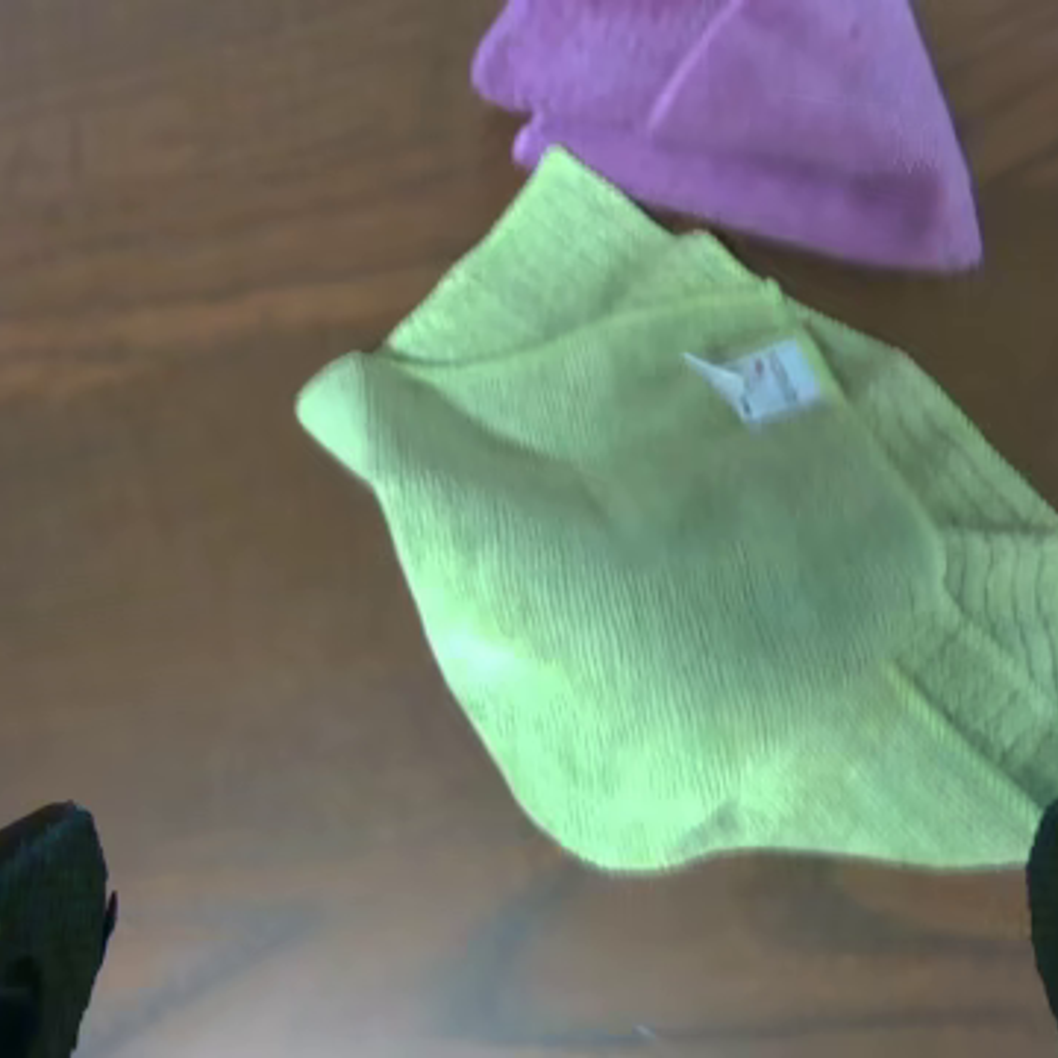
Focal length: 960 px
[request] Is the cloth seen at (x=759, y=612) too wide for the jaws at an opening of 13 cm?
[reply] yes
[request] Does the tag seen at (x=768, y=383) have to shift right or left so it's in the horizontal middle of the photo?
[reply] left
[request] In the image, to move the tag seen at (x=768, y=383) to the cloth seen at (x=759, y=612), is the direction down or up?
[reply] down
